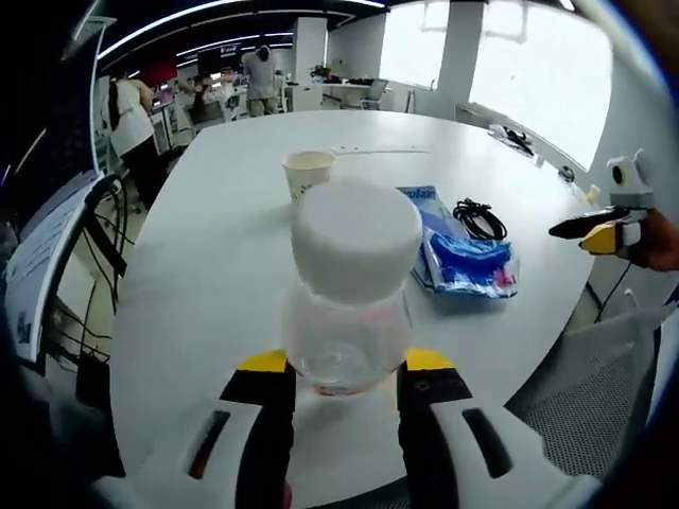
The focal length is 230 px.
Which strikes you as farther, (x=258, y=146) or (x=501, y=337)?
(x=258, y=146)

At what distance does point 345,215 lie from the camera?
53 millimetres

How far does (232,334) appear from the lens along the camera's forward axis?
0.20m

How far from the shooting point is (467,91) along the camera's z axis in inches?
79.83

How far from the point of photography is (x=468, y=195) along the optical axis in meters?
0.43

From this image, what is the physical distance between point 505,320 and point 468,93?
3121 mm

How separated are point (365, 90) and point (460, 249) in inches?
139.01

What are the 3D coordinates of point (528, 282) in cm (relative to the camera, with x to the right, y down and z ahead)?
(29.1, 4.8, 26.8)

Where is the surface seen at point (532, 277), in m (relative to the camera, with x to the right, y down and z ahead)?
(0.309, 0.041, 0.277)

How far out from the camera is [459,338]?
208 millimetres

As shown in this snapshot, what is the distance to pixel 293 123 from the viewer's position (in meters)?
0.72

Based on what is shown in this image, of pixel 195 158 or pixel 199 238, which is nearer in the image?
pixel 199 238

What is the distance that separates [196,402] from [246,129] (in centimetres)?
82.9

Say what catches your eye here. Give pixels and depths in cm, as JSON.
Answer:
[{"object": "paper cup", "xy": [308, 172], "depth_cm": 27.0}]

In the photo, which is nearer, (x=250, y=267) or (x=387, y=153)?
(x=250, y=267)

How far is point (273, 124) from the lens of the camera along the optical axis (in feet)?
2.32

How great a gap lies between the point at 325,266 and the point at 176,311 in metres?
0.25

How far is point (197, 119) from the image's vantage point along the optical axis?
63.60 inches
